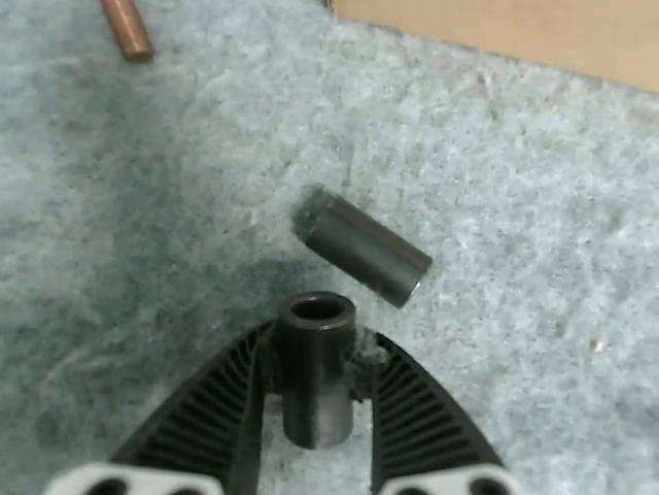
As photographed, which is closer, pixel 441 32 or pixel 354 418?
pixel 354 418

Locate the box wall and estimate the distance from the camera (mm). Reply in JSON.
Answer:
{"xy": [494, 31], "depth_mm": 152}

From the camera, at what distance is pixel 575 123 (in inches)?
6.16

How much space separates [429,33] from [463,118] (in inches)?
1.27

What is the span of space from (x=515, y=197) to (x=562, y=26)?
0.054 m

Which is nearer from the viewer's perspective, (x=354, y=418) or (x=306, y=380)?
(x=306, y=380)

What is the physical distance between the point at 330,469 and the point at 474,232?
0.080 metres

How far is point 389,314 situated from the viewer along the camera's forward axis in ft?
0.445

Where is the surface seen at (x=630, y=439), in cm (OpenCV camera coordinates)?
(8.1, 5.4, 13.1)

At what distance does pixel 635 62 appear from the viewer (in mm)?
151

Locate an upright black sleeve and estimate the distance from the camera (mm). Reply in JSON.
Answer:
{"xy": [314, 372], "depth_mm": 103}

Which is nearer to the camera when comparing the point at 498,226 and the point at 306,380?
the point at 306,380

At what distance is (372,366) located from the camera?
104mm

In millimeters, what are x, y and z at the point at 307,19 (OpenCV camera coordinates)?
(-11, -78, 160)

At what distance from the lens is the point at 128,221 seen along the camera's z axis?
13.7 cm

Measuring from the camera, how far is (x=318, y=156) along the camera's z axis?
0.147m

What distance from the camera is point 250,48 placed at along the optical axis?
155 mm

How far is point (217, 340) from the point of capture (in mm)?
130

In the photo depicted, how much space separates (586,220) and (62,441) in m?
0.163
